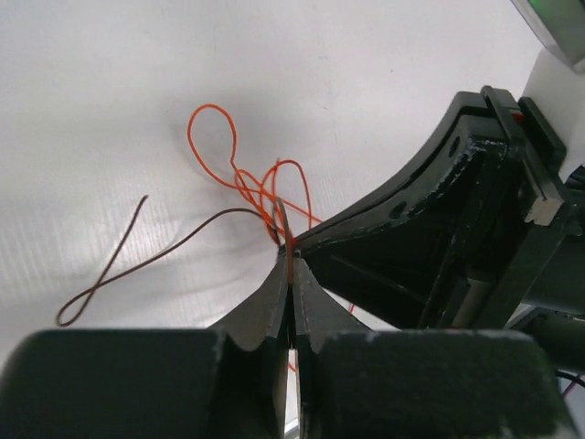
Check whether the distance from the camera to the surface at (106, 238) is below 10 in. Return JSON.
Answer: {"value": true}
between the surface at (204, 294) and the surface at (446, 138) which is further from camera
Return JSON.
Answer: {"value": "surface at (204, 294)"}
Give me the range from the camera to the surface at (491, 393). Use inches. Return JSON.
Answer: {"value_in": 1.2}
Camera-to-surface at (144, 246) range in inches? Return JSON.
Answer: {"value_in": 8.4}
